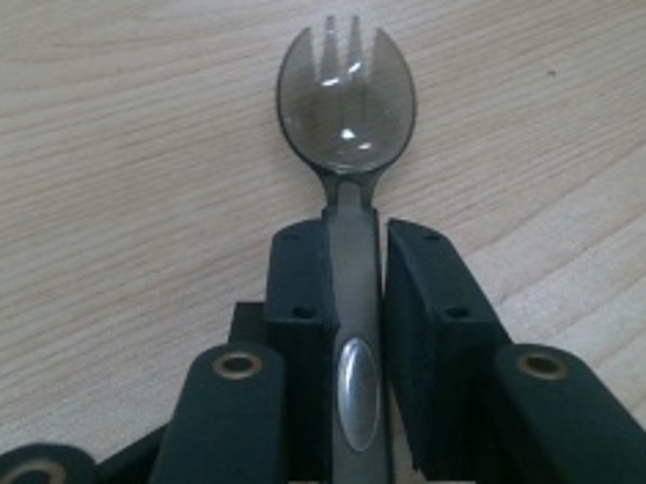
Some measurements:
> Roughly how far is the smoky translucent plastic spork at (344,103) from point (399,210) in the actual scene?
They're about 24 mm apart.
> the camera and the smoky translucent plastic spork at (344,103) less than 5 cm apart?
Nope
